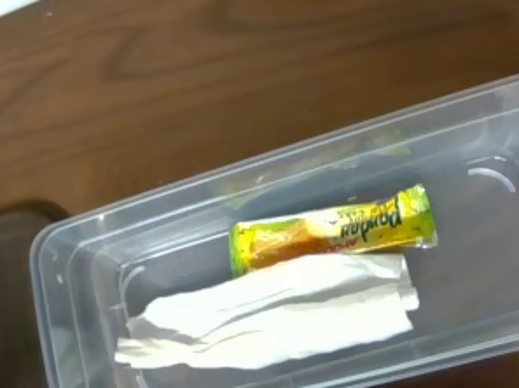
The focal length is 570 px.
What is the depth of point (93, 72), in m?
0.471
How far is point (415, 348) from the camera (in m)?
0.361
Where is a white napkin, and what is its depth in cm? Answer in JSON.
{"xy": [266, 318], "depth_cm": 36.8}
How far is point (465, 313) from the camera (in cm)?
36.0
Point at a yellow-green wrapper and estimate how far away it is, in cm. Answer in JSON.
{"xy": [331, 228], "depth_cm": 36.9}
